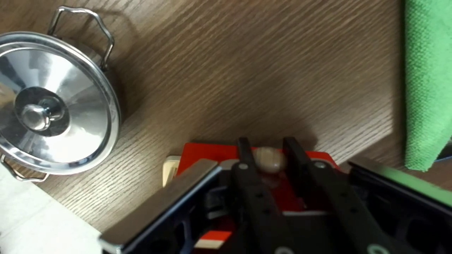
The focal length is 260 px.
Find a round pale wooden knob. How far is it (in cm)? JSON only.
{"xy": [270, 160], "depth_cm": 16.5}
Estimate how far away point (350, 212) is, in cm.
8.7
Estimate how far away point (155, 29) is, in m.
0.180
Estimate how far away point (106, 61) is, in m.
0.191
